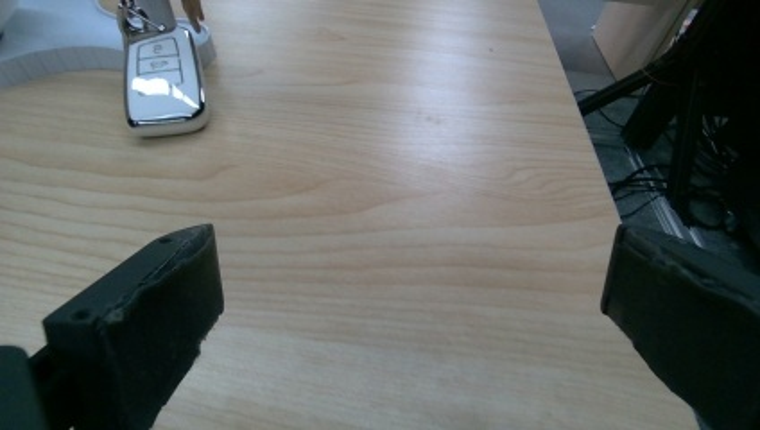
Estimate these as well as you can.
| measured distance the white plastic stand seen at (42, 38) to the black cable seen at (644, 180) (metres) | 1.359 |
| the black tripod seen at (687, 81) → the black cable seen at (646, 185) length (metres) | 0.299 |
